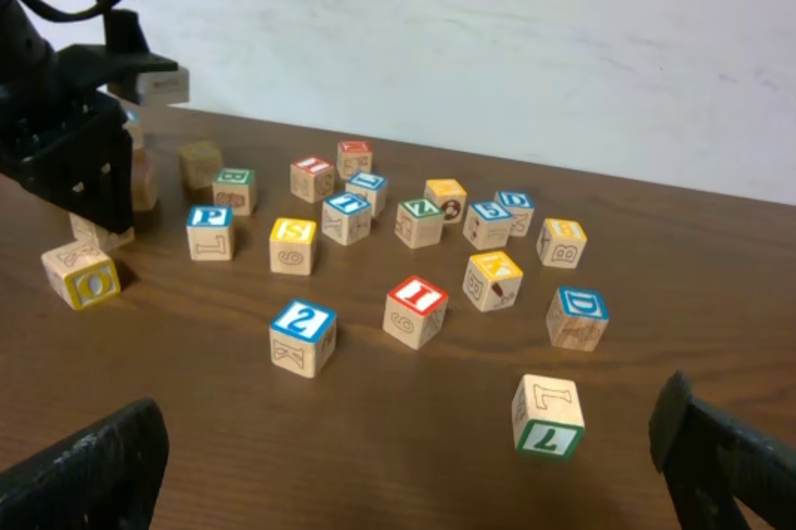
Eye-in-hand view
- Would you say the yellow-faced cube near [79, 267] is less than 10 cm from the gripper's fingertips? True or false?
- False
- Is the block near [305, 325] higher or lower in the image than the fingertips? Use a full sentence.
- In the image, the block near [305, 325] appears higher than the fingertips.
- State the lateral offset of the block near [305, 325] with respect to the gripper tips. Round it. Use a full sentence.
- To be in line with the block near [305, 325], the fingertips should slide 6 cm left.
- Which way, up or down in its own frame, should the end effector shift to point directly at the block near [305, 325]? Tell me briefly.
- Shift down.
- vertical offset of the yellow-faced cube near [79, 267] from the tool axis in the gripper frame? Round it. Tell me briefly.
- Shift 5 cm down.
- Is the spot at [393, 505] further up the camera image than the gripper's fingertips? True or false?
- False.
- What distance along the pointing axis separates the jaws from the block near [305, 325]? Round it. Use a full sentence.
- The remaining forward travel before the fingers are even with the block near [305, 325] is 17 cm.
